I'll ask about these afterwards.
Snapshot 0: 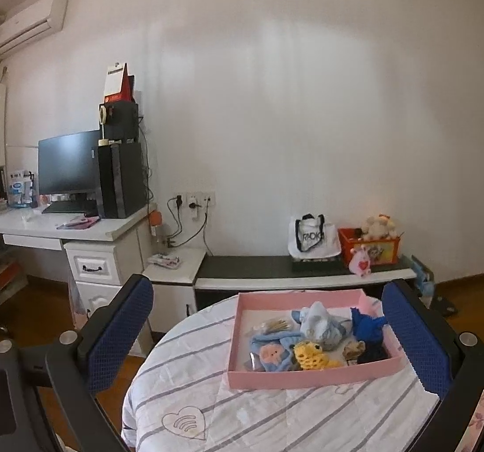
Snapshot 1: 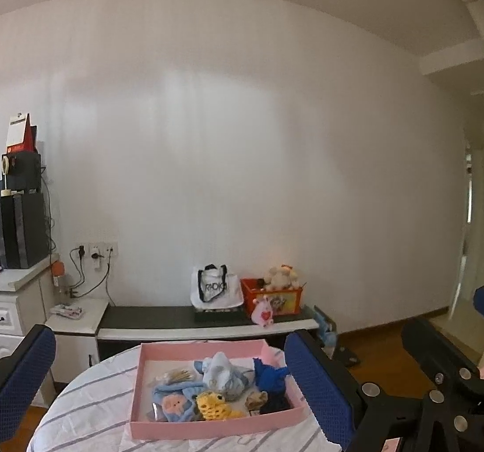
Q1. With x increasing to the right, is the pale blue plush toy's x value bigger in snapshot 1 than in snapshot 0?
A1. no

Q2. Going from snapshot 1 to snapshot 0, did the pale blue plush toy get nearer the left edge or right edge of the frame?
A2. right edge

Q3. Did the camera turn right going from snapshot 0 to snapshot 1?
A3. yes

